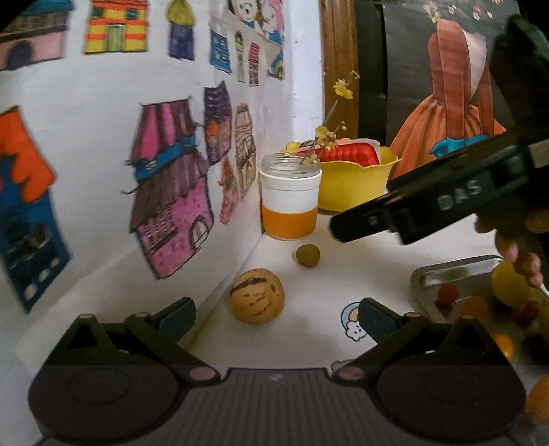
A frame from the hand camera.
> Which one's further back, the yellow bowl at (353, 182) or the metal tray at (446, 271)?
the yellow bowl
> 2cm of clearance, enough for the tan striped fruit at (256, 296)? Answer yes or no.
no
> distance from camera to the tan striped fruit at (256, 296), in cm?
20.2cm
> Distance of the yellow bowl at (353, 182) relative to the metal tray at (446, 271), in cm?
18.8cm
